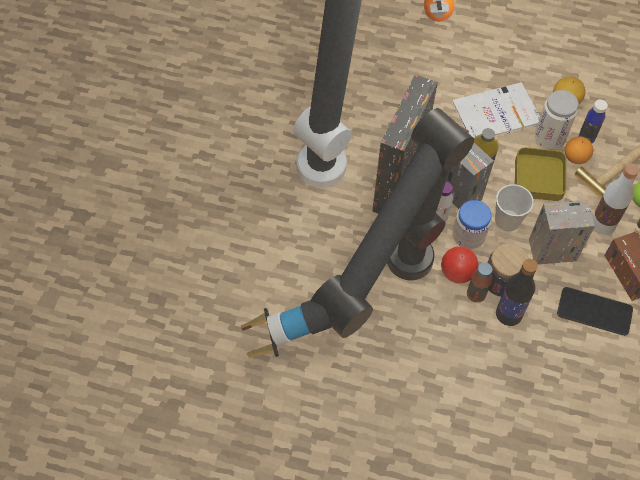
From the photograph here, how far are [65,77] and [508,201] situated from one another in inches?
45.11

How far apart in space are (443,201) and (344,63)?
401 millimetres

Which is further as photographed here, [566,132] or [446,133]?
[566,132]

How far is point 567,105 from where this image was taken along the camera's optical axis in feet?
7.478

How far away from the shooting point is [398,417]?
205.2 centimetres

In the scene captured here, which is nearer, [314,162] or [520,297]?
[520,297]

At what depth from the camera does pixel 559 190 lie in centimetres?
233.0

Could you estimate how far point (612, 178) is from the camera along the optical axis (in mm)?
2334

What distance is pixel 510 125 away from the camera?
241.1 centimetres

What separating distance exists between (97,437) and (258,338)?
39.5 cm

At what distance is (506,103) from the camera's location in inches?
96.19

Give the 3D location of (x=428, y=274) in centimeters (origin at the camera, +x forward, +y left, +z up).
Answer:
(221.8, -24.6, -7.8)

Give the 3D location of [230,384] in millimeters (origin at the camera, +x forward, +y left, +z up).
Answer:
(2083, 190, -307)

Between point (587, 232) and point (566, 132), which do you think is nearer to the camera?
point (587, 232)

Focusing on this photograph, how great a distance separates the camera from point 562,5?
8.597ft

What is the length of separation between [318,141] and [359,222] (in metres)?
0.225

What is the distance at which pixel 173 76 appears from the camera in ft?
8.147
